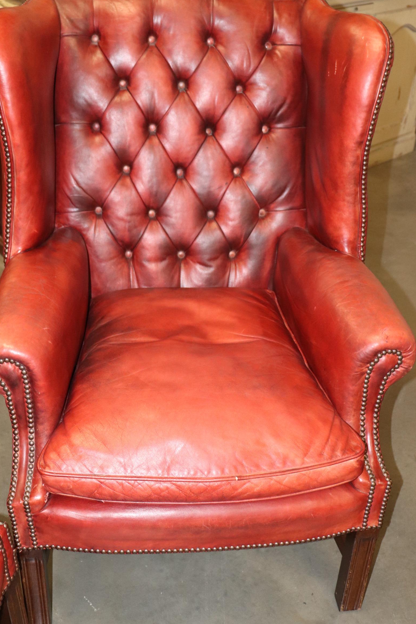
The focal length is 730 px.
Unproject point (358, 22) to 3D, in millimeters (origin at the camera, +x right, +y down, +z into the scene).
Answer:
(291, -560, 1403)

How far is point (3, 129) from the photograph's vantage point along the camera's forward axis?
4.37 feet

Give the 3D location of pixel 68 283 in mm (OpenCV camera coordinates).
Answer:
(-265, -54, 1374)

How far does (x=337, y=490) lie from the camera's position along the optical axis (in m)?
1.26

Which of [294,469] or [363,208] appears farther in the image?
[363,208]

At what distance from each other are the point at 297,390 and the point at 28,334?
47cm

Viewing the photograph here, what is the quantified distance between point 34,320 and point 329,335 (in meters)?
0.52

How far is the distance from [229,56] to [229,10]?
95 millimetres

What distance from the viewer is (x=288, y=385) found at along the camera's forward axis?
1.30 meters

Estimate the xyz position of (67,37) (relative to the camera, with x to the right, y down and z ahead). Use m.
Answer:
(-0.29, -0.57, 1.51)

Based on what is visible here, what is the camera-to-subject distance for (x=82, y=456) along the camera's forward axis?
3.82ft

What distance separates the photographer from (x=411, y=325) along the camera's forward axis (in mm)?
2378

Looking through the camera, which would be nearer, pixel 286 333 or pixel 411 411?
pixel 286 333

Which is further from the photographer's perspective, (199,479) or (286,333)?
(286,333)

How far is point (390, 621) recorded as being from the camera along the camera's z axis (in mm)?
1449

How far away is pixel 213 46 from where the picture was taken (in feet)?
5.21

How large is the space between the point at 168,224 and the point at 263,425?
0.61m

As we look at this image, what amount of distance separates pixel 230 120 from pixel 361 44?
35 cm

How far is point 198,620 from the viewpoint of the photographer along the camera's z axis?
1.44 metres

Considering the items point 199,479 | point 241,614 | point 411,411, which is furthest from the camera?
point 411,411

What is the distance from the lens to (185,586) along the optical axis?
1504 millimetres

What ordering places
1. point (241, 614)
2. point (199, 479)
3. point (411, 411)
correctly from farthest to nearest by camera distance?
point (411, 411) > point (241, 614) > point (199, 479)

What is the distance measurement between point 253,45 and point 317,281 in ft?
1.85
